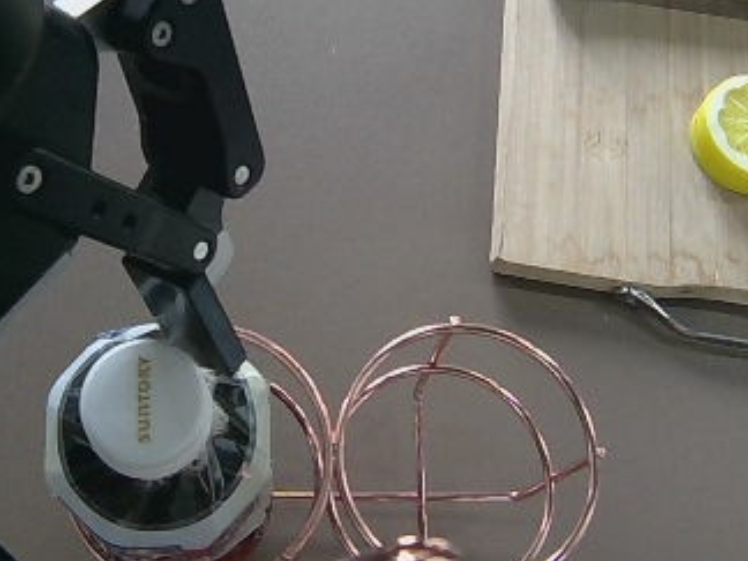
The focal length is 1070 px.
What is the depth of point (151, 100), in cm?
25.9
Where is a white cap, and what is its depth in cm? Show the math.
Pixel: (146, 395)
Opposite edges: (145, 340), (145, 479)
Span in pixels = 479 - 340 = 139 px
Real span ≈ 3.9 cm
Depth = focal length × real span / span in pixels = 1070 × 3.9 / 139 = 30.0 cm
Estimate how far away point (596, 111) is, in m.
0.547
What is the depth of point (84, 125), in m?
0.215
